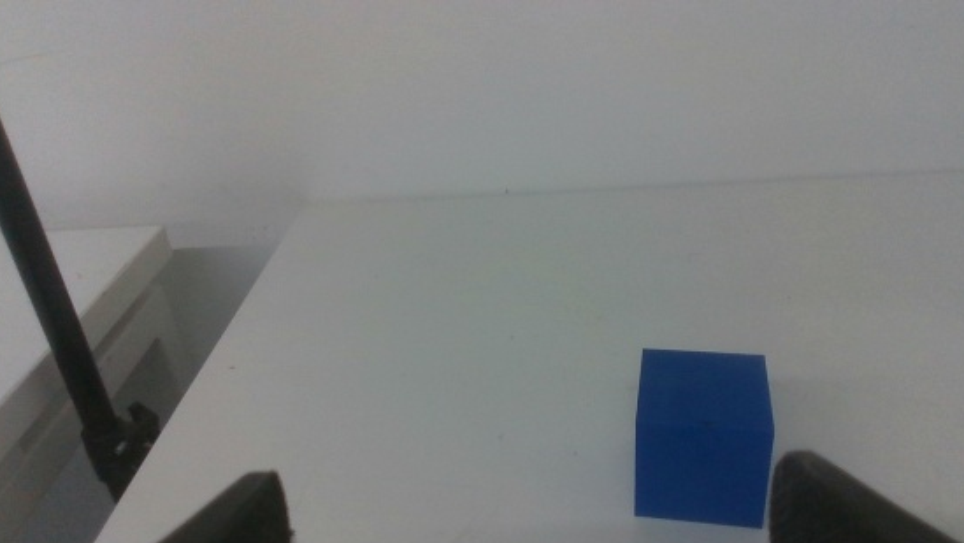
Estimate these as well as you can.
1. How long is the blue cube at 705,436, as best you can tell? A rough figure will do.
Taking its longest dimension, the blue cube at 705,436 measures about 3 inches.
